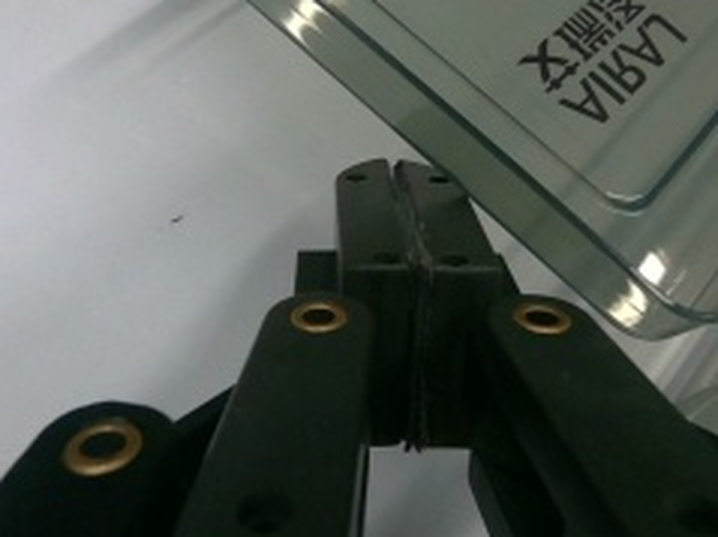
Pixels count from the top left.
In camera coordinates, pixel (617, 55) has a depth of 15.2cm.
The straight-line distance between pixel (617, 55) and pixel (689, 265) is 5.9cm.
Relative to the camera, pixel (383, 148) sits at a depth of 12.0cm.
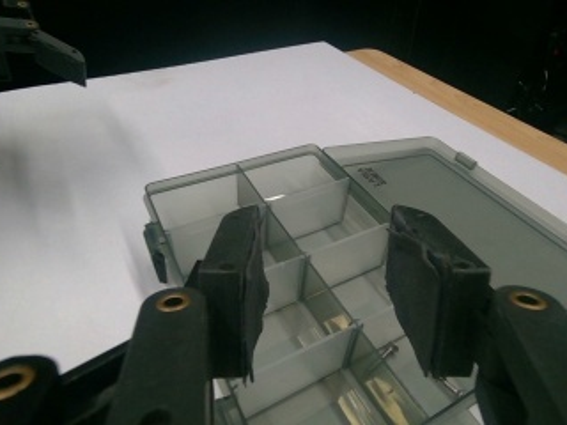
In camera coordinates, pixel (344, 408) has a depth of 18.8cm.
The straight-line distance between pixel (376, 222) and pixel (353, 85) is 28.1cm.
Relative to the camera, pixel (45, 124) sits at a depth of 38.3cm.
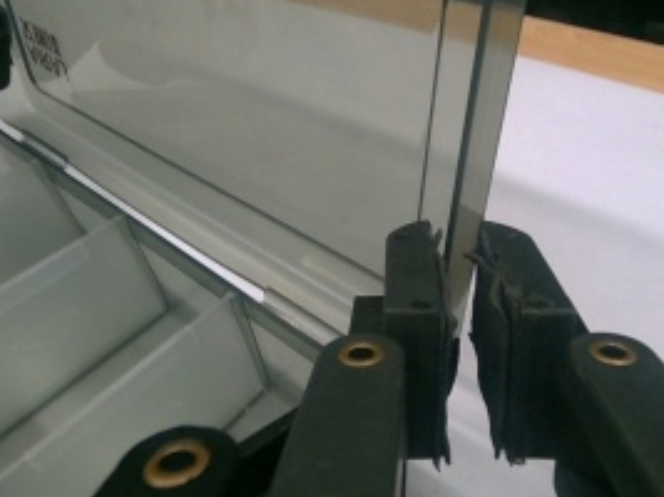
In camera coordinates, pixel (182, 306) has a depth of 18.5cm.
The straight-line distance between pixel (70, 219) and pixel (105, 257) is 5.2cm.
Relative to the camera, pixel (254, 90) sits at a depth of 15.5cm.
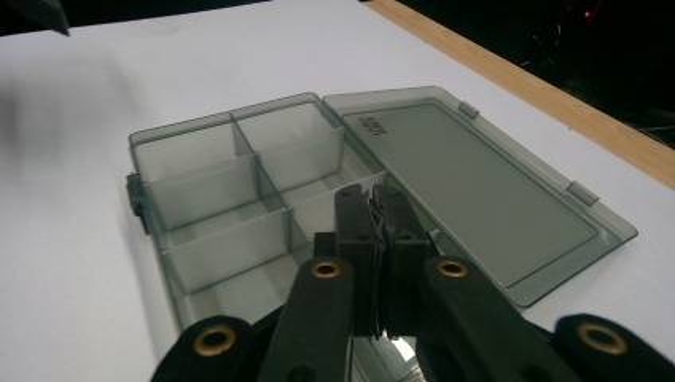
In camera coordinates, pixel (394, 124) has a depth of 30.4cm.
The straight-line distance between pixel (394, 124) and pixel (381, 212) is 22.7cm.
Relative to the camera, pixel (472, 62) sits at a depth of 44.3cm.
